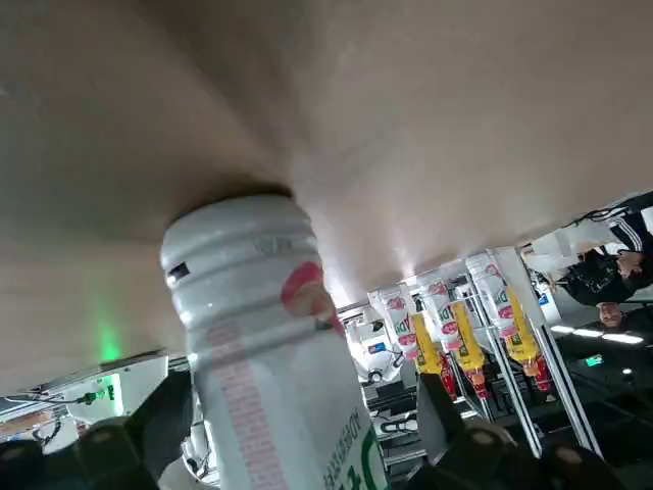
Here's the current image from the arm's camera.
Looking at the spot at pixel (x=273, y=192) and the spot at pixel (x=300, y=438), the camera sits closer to the spot at pixel (x=300, y=438).
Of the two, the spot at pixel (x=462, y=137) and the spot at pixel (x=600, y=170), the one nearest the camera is the spot at pixel (x=462, y=137).
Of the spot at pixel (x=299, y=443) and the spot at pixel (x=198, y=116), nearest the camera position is the spot at pixel (x=198, y=116).
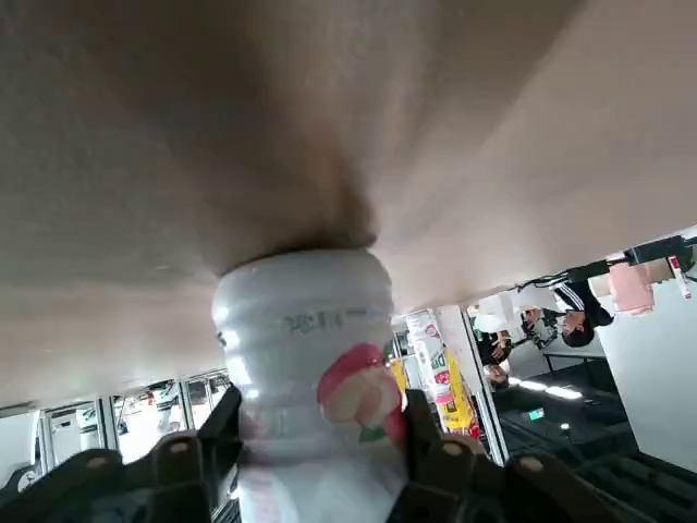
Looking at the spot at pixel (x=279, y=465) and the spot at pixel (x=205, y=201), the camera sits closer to the spot at pixel (x=205, y=201).
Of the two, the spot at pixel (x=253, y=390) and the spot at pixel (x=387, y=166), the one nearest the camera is the spot at pixel (x=387, y=166).
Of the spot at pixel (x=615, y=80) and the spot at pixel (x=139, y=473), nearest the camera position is the spot at pixel (x=615, y=80).
